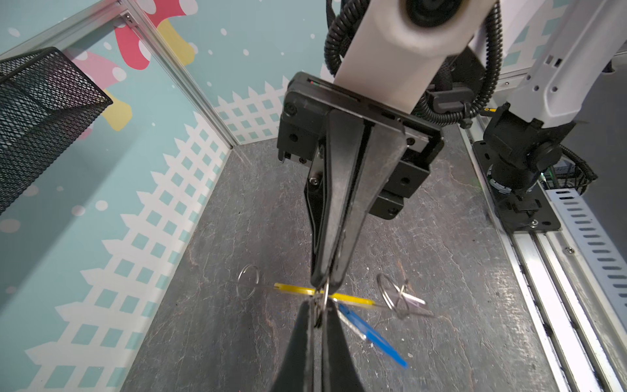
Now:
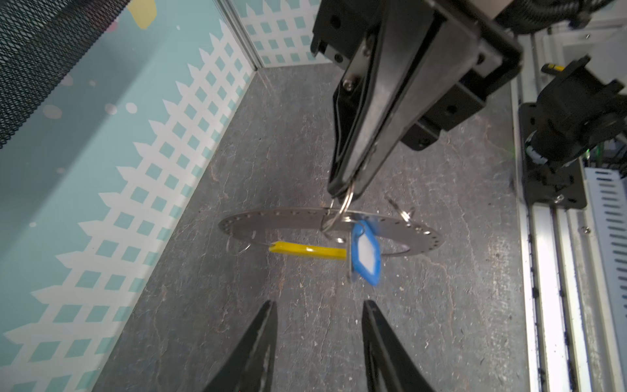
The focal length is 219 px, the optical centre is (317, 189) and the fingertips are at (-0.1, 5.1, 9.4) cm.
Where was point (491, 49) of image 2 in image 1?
[417, 133]
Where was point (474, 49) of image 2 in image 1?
[401, 139]
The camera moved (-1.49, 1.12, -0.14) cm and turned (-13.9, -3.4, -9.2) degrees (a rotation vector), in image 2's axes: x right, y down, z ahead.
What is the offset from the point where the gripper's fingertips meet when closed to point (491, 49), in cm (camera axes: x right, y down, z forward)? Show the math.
In image 1: (417, 133)
Lens distortion: small, but non-square pixels can throw off triangulation
Depth by eye ≈ 10.5 cm
Right of the camera ≈ 8.4 cm
Down from the camera ≈ -6.3 cm
From the fingertips = (right, down, depth) − fingertips = (8.4, -6.3, 10.5) − (-0.1, 5.1, 9.4) = (8.5, -11.4, 1.1) cm
Between the fingers? no
